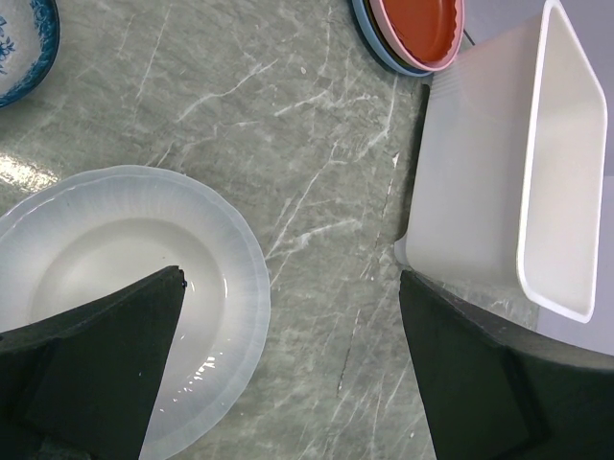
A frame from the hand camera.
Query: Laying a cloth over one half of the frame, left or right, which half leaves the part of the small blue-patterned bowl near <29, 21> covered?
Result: left
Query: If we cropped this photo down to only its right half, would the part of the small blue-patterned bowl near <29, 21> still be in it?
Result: no
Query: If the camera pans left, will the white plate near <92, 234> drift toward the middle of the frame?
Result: yes
